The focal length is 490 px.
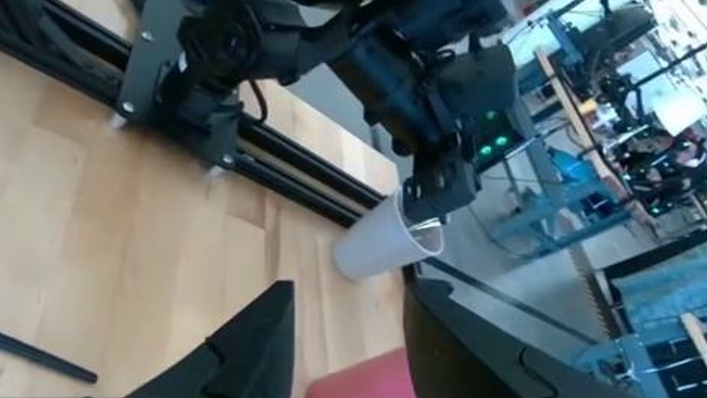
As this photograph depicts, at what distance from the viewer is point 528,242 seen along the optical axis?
3.77m

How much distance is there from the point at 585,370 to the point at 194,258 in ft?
10.09

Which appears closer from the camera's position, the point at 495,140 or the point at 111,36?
the point at 111,36

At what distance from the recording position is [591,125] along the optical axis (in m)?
3.40

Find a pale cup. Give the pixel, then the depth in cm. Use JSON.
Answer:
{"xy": [375, 242], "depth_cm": 53.4}

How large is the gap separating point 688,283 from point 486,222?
7.336ft

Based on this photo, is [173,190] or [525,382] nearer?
[525,382]

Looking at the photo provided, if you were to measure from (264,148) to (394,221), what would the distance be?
17.4 centimetres

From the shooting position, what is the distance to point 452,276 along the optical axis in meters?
2.72

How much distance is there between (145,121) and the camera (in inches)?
16.69

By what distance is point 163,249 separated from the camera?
1.303ft

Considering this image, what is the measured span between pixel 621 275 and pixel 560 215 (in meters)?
1.73

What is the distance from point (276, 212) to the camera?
0.54 meters

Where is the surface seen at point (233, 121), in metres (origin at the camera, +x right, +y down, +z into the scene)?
(-0.127, -0.081, 0.504)

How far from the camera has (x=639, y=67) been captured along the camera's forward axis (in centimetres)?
412.5

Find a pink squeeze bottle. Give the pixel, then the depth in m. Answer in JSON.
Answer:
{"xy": [360, 388], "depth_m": 0.399}

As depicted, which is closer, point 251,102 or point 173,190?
point 173,190

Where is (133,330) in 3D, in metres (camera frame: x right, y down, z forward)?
(-0.163, 0.097, 0.342)

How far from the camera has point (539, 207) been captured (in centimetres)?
342.8
